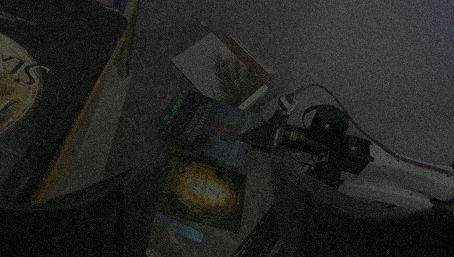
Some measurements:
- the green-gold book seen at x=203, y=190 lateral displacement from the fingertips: Left 5 cm.
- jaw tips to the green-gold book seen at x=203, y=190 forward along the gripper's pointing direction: 16 cm.
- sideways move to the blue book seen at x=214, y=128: Left 3 cm.
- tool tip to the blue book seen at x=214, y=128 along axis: 29 cm.
